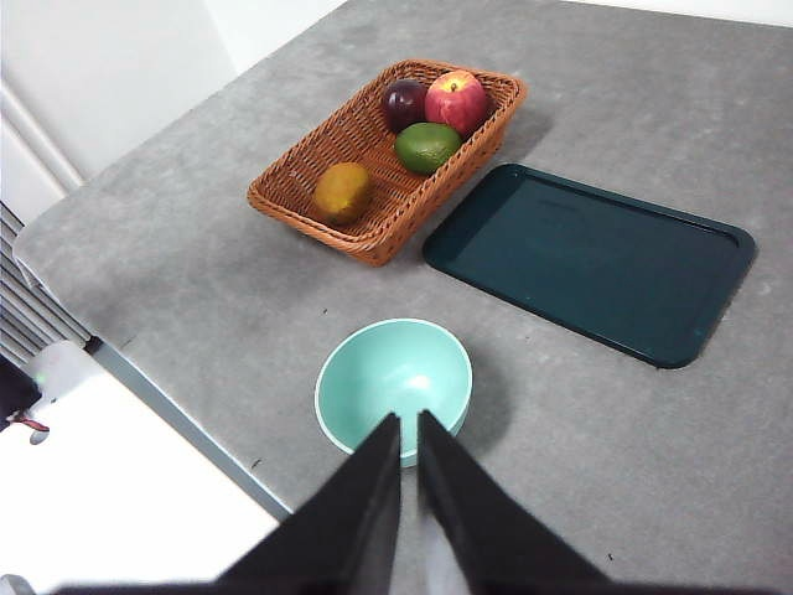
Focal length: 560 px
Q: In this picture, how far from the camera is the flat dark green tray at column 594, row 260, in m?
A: about 0.511 meters
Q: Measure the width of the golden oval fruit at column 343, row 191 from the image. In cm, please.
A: about 6.0 centimeters
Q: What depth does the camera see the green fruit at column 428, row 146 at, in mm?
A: about 588 millimeters
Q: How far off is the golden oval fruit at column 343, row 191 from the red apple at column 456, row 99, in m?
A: about 0.159 meters
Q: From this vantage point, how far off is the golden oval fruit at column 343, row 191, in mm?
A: about 571 millimeters
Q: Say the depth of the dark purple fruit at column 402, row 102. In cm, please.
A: about 63.1 centimeters
